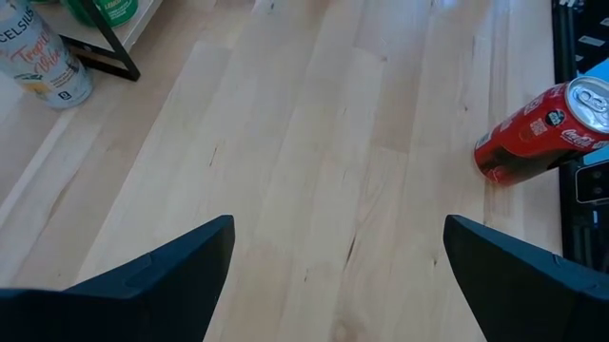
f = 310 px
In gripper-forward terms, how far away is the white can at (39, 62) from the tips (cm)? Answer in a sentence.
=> Only counting the approach direction, the white can at (39, 62) is forward of the fingertip plane by 18.8cm.
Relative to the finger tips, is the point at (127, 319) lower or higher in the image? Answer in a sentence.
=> The point at (127, 319) is lower in the image.
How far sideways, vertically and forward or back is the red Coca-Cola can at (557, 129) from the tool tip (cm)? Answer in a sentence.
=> To land the fingertips on the red Coca-Cola can at (557, 129), translate the gripper 20.0cm right, 0.3cm up and 15.8cm forward.
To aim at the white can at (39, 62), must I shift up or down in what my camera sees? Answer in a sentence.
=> Judging by the wrist camera, the tool tip reaches alignment with the white can at (39, 62) by moving up.
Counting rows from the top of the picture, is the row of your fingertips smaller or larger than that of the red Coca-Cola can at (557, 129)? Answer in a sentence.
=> The row number is larger for the fingertips.
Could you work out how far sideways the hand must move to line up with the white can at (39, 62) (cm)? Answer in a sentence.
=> I need to move sideways to line up with the white can at (39, 62), and the move is 24.6cm left.
